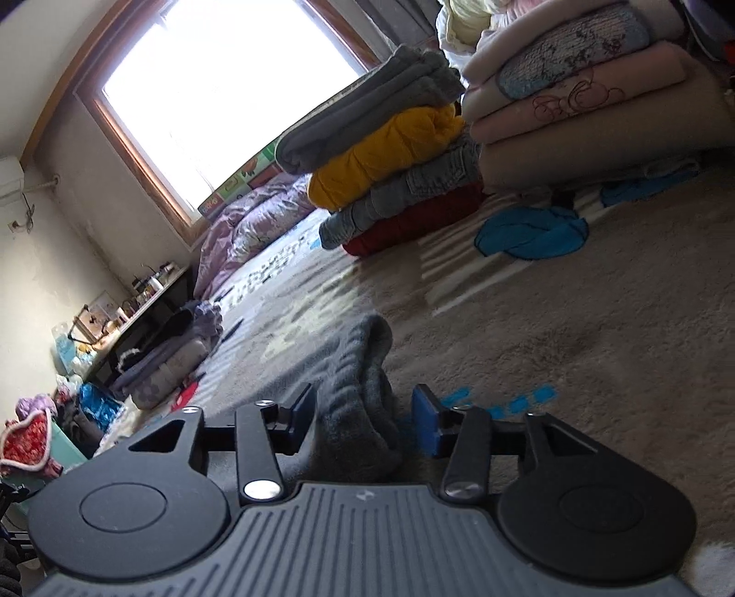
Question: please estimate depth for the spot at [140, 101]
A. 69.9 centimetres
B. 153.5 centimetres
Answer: B.

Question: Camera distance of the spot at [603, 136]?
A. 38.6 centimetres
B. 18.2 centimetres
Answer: B.

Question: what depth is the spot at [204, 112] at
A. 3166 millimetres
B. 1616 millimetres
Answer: B.

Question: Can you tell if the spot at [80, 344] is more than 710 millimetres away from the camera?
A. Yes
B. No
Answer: A.

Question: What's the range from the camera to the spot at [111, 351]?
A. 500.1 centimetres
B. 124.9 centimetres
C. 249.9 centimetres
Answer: B.

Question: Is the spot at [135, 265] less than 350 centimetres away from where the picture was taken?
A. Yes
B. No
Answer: A.

